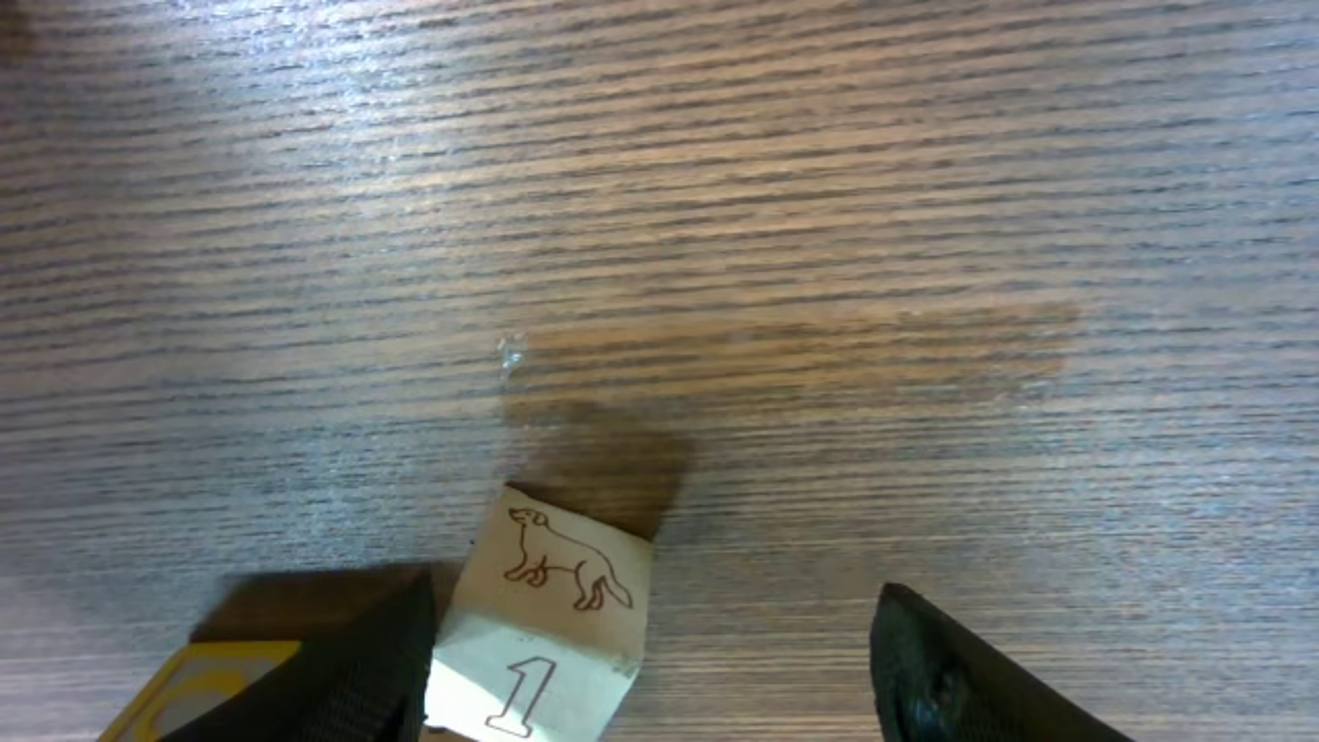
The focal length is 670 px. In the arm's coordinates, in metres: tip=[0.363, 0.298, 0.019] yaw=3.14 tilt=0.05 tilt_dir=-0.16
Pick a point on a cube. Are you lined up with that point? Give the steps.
Cube: at (543, 629)
Going straight down, the gripper lands at: (661, 495)
Gap right in the picture ≈ -0.017 m
Gap up in the picture ≈ -0.007 m
Picture right, in the arm's axes = (cos(yaw), sin(yaw)) = (cos(3.14), sin(3.14)) = (-1.000, 0.002)
Picture up, in the arm's axes = (-sin(yaw), cos(yaw)) = (-0.002, -1.000)
Move = gap right · picture right + gap up · picture up = -0.017 · (-1.000, 0.002) + (-0.007) · (-0.002, -1.000) = (0.017, 0.007) m
Goal = tip + move = (0.363, 0.298) + (0.017, 0.007) = (0.380, 0.305) m
Length of the move = √(0.017² + 0.007²) = 0.018 m
Lined up (within 0.02 m)? 0.018 < 0.02, so yes
